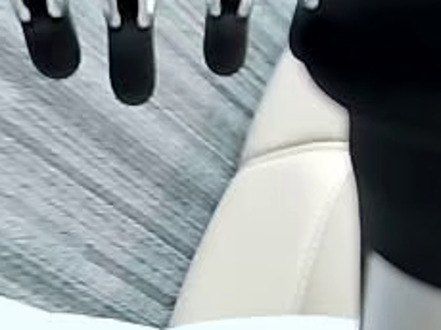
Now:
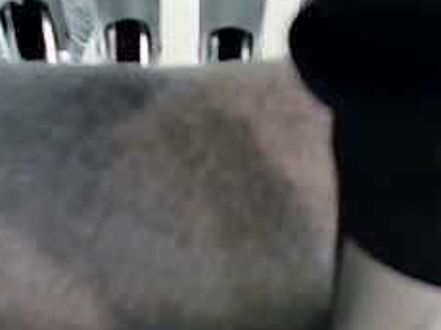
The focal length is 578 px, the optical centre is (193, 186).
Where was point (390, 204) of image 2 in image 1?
on the gripper
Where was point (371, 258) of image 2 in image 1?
on the gripper
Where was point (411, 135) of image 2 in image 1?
on the gripper
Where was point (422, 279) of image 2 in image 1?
on the gripper
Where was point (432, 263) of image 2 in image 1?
on the gripper
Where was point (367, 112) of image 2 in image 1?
on the gripper
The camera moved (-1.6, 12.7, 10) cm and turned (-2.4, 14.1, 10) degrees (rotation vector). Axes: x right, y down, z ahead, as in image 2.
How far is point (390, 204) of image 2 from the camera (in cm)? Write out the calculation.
Same point in image 1: it moves with the camera, so can't triangulate
Depth ≈ 7.3 cm
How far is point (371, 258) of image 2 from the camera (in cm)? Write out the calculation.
Same point in image 1: it moves with the camera, so can't triangulate
Depth ≈ 8.3 cm
